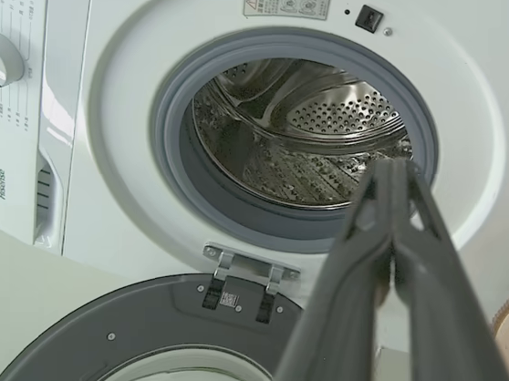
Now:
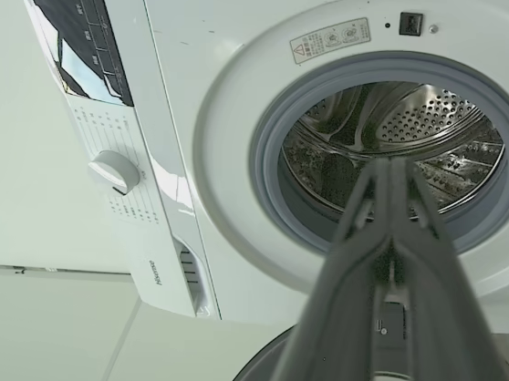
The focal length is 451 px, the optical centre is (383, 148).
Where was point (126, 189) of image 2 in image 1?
[3, 81]
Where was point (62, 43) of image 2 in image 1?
out of view
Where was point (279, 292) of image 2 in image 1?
[139, 242]
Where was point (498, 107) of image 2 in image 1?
[420, 126]
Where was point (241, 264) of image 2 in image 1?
[107, 202]
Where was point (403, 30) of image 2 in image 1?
[360, 22]
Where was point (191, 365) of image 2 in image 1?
[0, 299]
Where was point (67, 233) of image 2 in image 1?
out of view
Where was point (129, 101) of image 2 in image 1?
out of view
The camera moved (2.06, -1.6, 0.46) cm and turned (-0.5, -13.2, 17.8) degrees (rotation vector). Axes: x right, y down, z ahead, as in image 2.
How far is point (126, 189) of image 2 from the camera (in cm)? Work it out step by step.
In image 1: (3, 81)
Lens distortion: too large to triangulate
Depth: about 52.7 cm
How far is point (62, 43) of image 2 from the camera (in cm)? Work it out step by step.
In image 1: out of view, so can't triangulate
Depth: about 44.8 cm
